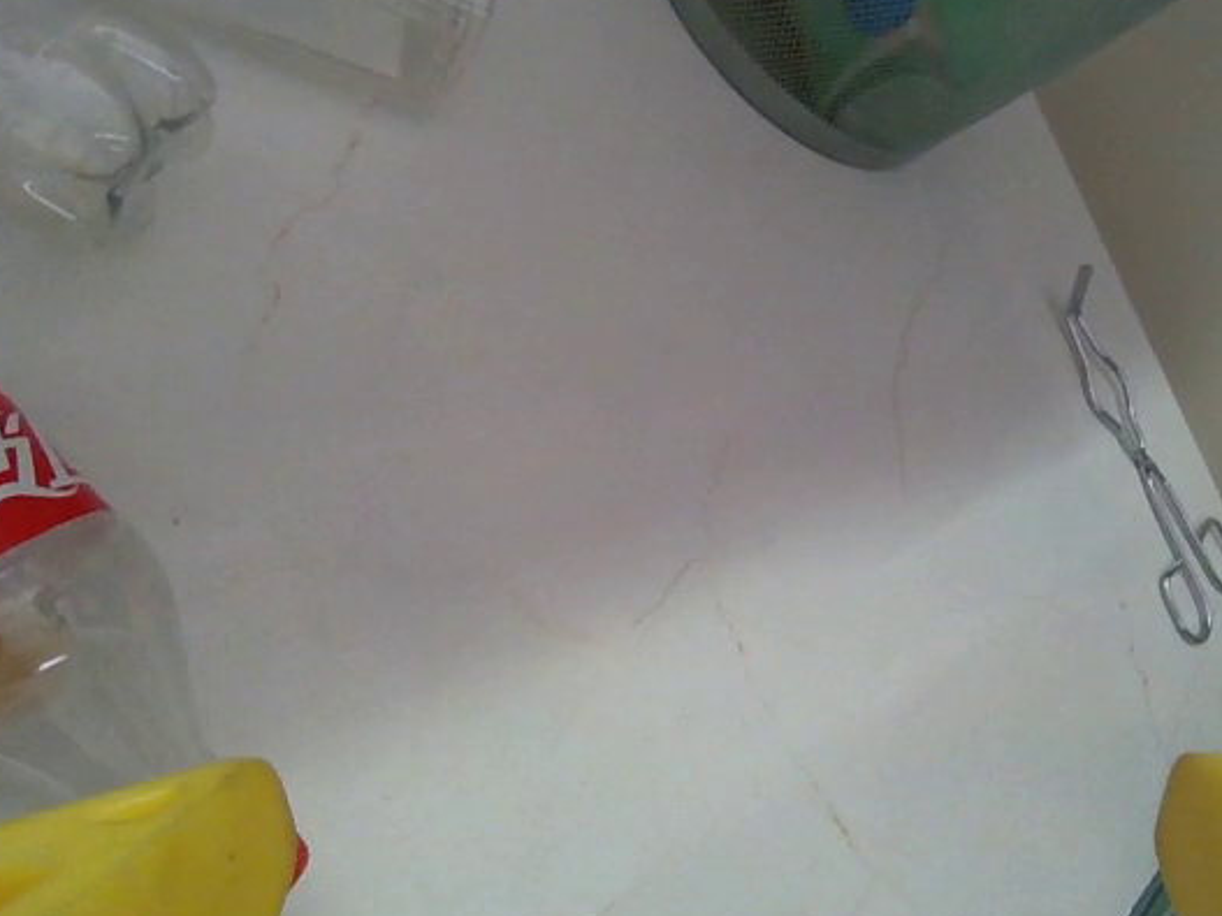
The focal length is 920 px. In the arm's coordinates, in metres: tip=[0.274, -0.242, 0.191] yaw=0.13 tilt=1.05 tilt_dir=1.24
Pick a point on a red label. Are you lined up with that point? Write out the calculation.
Red label: at (24, 490)
Going straight down, the gripper lands at: (282, 858)
Error right in the picture ~ -0.069 m
Error up in the picture ~ 0.058 m
Picture right, in the arm's axes = (cos(yaw), sin(yaw)) = (cos(0.13), sin(0.13)) = (0.992, 0.130)
Picture up, in the arm's axes = (-sin(yaw), cos(yaw)) = (-0.130, 0.992)
Move = error right * picture right + error up * picture up = -0.069 * (0.992, 0.130) + 0.058 * (-0.130, 0.992) = (-0.076, 0.049) m
New position = tip + move = (0.274, -0.242) + (-0.076, 0.049) = (0.198, -0.193) m
Length of the move = sqrt((-0.076)**2 + 0.049**2) = 0.090 m
Lined up (within 0.02 m)? 0.090 >= 0.02, so no
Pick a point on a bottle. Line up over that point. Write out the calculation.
Bottle: at (86, 100)
Going straight down, the gripper lands at: (282, 858)
Error right in the picture ~ -0.082 m
Error up in the picture ~ 0.148 m
Picture right, in the arm's axes = (cos(yaw), sin(yaw)) = (cos(0.13), sin(0.13)) = (0.992, 0.130)
Picture up, in the arm's axes = (-sin(yaw), cos(yaw)) = (-0.130, 0.992)
Move = error right * picture right + error up * picture up = -0.082 * (0.992, 0.130) + 0.148 * (-0.130, 0.992) = (-0.101, 0.136) m
New position = tip + move = (0.274, -0.242) + (-0.101, 0.136) = (0.173, -0.106) m
Length of the move = sqrt((-0.101)**2 + 0.136**2) = 0.169 m
Lined up before the move (within 0.02 m)? 0.169 >= 0.02, so no
